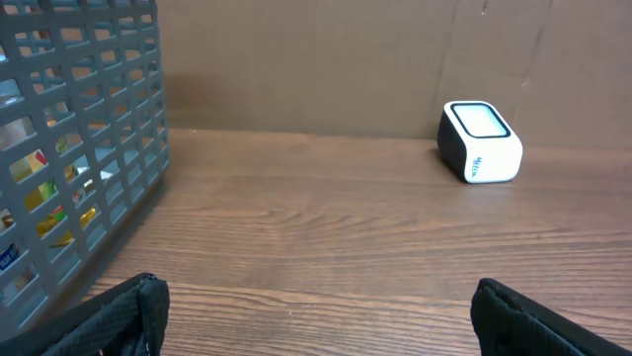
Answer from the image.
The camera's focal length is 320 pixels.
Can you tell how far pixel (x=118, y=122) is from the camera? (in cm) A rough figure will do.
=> 29
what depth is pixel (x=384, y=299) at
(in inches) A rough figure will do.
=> 12
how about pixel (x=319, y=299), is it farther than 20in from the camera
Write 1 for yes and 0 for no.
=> 0
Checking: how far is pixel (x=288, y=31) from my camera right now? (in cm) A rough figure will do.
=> 55
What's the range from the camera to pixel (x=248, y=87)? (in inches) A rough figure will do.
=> 24
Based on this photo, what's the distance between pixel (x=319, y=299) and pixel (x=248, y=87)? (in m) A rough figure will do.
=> 0.44
